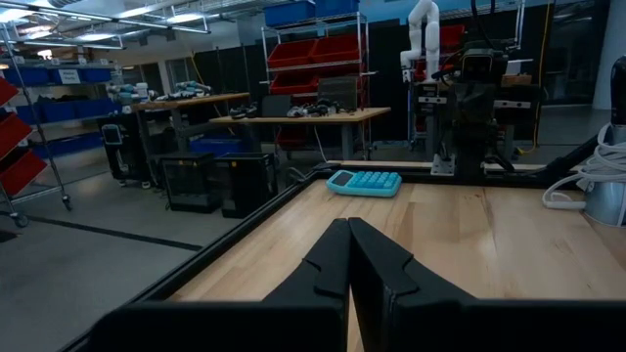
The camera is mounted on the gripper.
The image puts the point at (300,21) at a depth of 3.4 meters.
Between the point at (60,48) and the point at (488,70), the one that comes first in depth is the point at (488,70).
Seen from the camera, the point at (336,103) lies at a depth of 3.0 meters.
